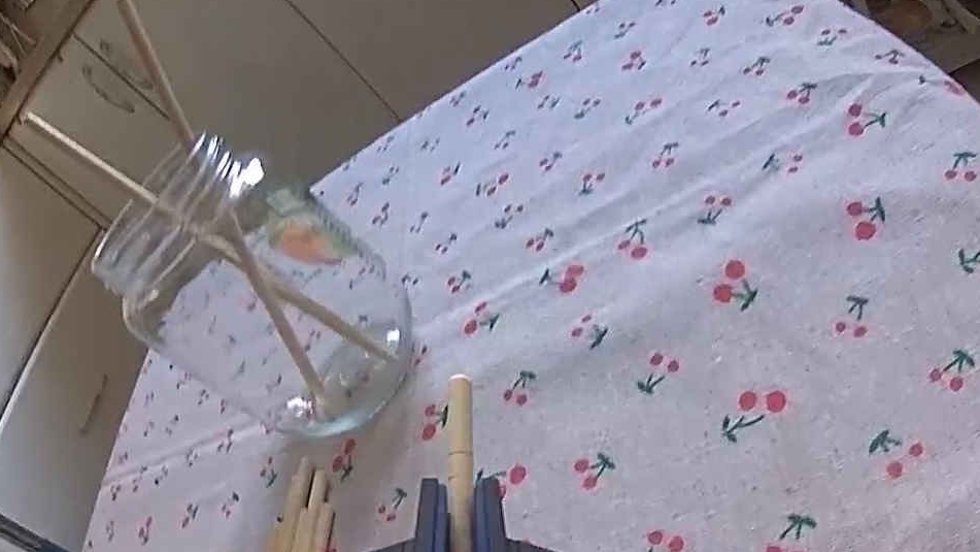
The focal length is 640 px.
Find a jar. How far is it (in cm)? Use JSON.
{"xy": [190, 303], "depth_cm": 20.2}
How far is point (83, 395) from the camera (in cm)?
117.2
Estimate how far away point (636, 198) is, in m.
0.226
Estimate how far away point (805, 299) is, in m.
0.159
